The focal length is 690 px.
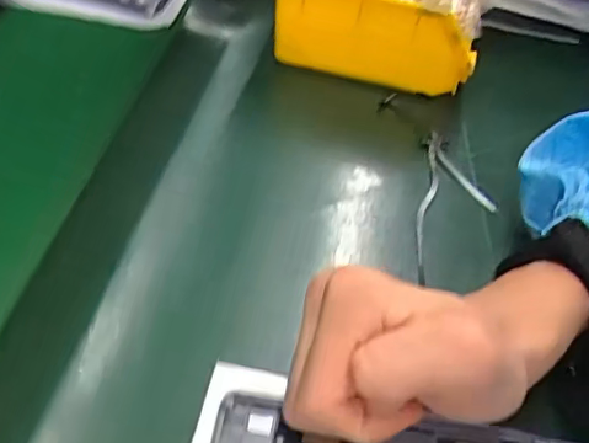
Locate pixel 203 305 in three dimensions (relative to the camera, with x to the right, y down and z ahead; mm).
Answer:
(-58, 53, 442)

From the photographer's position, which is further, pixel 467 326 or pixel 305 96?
pixel 305 96

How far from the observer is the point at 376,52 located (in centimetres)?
44.6

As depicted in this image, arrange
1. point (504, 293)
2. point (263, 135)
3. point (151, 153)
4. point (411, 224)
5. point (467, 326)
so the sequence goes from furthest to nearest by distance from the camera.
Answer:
point (151, 153) > point (263, 135) > point (411, 224) > point (504, 293) > point (467, 326)

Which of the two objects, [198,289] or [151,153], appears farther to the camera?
[151,153]

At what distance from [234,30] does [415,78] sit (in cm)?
13.3

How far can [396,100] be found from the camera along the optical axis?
463 mm

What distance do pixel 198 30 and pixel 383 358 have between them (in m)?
0.31

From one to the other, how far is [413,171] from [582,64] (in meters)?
0.21

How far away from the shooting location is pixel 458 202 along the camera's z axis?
1.366 feet

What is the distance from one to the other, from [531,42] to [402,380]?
38.4 cm

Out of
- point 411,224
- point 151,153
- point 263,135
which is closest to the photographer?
point 411,224

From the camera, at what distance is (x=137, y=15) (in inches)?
19.91

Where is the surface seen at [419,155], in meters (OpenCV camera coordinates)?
(0.079, -0.042, 0.434)

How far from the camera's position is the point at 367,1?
412mm

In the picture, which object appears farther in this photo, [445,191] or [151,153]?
[151,153]

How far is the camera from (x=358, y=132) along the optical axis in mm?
455

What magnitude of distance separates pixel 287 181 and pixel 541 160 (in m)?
0.16

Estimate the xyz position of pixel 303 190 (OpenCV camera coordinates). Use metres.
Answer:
(0.006, -0.020, 0.447)

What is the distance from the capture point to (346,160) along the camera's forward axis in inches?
17.63

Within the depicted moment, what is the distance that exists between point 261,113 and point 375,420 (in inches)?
9.42

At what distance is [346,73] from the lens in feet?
1.53

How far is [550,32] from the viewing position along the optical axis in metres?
0.52
